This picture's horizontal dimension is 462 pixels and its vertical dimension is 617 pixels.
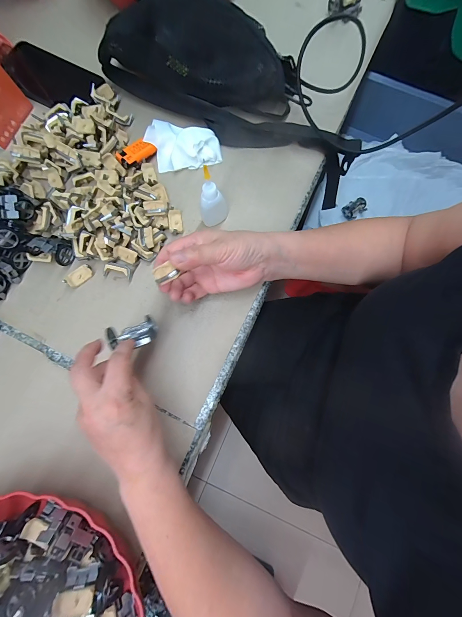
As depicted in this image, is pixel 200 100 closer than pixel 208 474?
Yes

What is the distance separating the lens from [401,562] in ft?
0.490

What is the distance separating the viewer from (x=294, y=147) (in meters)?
0.383

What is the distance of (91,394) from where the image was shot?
22.5 cm

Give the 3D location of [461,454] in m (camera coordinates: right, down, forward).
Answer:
(0.125, 0.079, 0.144)

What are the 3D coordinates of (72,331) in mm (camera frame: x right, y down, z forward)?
(-202, 29, 338)

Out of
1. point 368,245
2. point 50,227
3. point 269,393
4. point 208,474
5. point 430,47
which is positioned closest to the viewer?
point 368,245

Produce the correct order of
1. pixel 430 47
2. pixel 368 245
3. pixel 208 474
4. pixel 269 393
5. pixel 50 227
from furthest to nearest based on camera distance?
pixel 208 474, pixel 430 47, pixel 269 393, pixel 50 227, pixel 368 245

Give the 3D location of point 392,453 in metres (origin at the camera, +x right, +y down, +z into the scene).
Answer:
(0.108, 0.097, 0.179)

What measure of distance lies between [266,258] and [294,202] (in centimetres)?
13.3

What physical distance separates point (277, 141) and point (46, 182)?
0.336 m

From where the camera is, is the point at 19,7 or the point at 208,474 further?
the point at 208,474

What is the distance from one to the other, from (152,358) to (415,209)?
2.414ft

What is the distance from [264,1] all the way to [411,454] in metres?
0.720

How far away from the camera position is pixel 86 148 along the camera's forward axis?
365 mm

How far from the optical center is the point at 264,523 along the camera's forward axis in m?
0.946

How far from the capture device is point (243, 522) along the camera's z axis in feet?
3.105

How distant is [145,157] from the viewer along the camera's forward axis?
374mm

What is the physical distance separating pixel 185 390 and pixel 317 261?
220mm

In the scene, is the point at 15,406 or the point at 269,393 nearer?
the point at 15,406

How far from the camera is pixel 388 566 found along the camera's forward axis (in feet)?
0.510

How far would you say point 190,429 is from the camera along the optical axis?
310 millimetres

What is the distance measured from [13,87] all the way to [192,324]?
429mm
